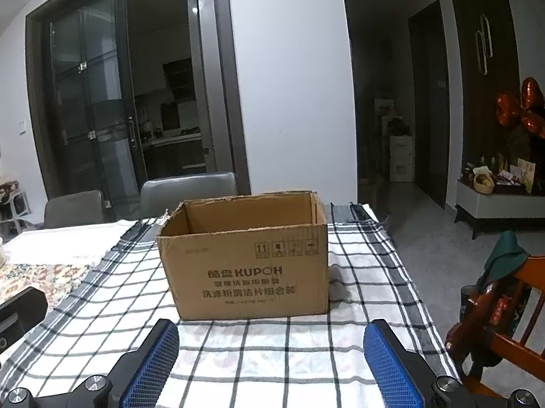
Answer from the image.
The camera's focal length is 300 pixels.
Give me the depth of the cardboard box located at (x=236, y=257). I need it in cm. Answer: 39.5
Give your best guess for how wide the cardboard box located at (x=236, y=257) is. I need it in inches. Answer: 9.0
